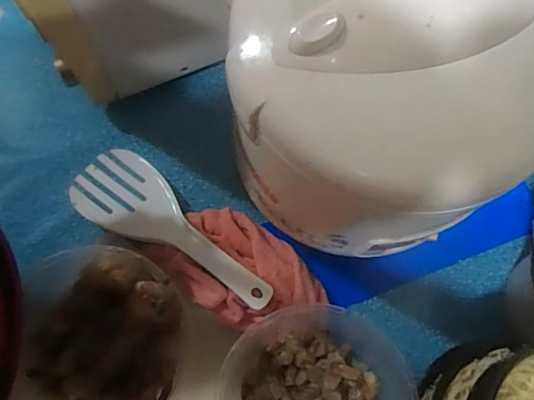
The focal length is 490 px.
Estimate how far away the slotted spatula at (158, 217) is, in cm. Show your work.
Edge pixels: (71, 182), (273, 291)
True size ≈ 24.6 cm
Size in pixels = √((273 - 71)² + (291 - 182)²) = 230 px
Distance = focal length × true size / size in pixels = 490 × 24.6 / 230 = 52.4 cm
